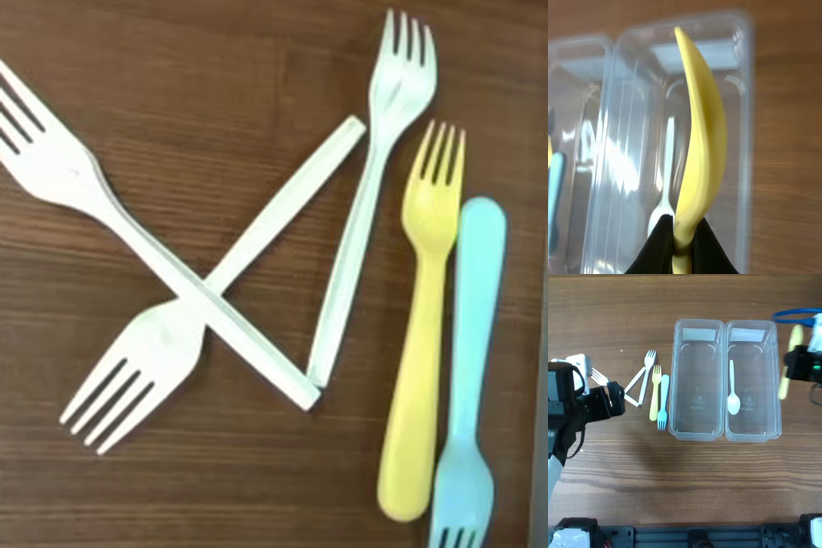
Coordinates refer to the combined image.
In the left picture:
Distance (pixel 456,383, the forks located at 419,353)	21 mm
pixel 82,367 range from camera	262 mm
closer: pixel 280,365 or pixel 533,233	pixel 280,365
measured depth of pixel 456,383	294 mm
